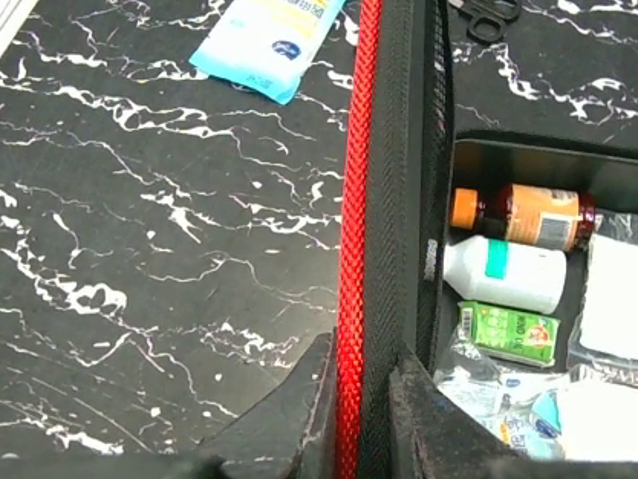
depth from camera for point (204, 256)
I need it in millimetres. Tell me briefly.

468 mm.

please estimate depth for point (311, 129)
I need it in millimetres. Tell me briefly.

Maybe 509 mm.

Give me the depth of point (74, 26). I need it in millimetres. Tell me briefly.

563 mm.

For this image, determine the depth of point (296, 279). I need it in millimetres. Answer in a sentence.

It's 456 mm away.

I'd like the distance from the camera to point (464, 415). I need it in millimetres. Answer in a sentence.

Point (464, 415) sits about 92 mm away.

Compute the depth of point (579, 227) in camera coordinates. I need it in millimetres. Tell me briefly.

413 mm, roughly.

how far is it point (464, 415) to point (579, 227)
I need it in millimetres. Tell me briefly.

362 mm

